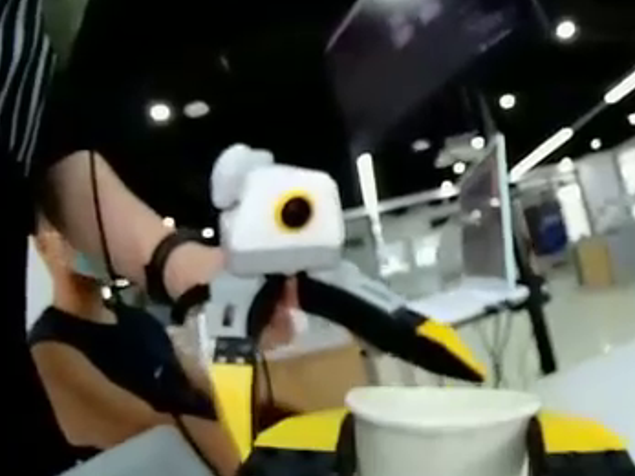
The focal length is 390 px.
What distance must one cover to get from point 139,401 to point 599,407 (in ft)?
2.05

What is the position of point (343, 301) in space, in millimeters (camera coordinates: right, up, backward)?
(16, -40, -244)

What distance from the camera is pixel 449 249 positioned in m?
5.41

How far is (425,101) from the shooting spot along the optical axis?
0.67 metres

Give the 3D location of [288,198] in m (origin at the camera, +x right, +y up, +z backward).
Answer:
(-0.018, 0.024, -0.238)

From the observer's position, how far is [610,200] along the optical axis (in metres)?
4.12

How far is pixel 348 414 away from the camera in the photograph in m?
0.11

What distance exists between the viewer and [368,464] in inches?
3.73

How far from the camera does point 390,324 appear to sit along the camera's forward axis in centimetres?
22.8

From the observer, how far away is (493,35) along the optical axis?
1.613 feet

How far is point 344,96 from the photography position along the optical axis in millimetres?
935

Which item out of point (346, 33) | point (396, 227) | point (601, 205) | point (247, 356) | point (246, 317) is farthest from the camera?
point (396, 227)

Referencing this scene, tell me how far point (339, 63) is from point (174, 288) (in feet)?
2.71

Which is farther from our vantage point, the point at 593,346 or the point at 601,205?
the point at 601,205

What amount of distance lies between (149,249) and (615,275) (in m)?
5.18

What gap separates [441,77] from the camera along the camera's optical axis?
2.020 feet

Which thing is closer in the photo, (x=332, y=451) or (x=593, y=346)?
(x=332, y=451)

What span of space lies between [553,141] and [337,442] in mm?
5788

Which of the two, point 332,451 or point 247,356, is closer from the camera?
point 332,451

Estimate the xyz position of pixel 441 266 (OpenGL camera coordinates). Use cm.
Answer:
(180.3, -41.7, -543.1)

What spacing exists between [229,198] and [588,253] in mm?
5206

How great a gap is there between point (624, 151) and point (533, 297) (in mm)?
5328

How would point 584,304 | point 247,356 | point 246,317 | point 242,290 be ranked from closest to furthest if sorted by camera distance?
point 247,356, point 246,317, point 242,290, point 584,304
